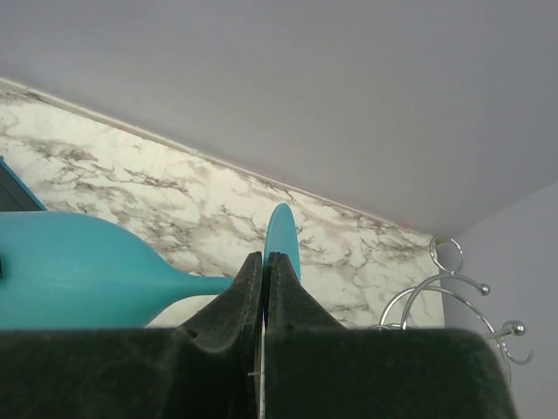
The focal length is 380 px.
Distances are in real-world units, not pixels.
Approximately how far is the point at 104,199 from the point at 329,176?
0.38 meters

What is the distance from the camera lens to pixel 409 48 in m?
0.47

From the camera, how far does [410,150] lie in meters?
0.62

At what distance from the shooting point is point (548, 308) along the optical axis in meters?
0.57

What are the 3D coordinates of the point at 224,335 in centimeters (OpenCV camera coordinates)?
(-1.0, 2.4, 7.2)

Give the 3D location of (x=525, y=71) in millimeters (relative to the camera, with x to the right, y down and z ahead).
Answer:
(317, -178, 477)

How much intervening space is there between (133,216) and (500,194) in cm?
63.3

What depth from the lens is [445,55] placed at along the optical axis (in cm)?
47.4

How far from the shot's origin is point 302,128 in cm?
61.0

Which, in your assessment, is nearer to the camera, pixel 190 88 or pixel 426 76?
pixel 426 76

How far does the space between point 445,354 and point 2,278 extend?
18.6 centimetres

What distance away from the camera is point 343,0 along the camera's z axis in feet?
1.43

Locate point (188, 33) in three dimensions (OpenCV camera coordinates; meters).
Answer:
(-0.119, -0.231, 0.498)

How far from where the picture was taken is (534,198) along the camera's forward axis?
65.6 cm

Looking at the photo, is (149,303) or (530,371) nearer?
(149,303)

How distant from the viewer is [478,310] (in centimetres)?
67.9

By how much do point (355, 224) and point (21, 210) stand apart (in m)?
0.54

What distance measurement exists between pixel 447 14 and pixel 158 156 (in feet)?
1.54

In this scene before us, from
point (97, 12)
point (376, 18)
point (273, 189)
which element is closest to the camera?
point (376, 18)

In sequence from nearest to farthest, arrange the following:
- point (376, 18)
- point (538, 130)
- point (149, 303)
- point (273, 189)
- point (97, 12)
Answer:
point (149, 303)
point (376, 18)
point (97, 12)
point (538, 130)
point (273, 189)

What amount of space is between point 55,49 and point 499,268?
2.649ft

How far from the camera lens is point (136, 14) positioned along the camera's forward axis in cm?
48.6

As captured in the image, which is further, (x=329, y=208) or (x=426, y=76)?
(x=329, y=208)
